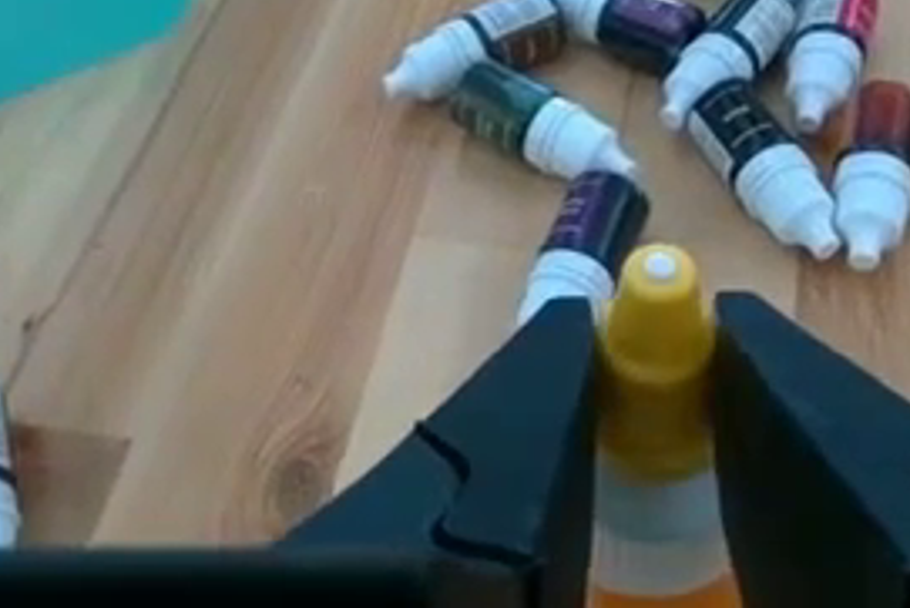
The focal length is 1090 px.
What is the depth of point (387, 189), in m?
0.26
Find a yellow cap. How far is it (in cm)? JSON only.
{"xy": [656, 337], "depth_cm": 9.7}
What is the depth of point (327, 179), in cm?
26.6
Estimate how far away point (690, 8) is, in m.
0.28
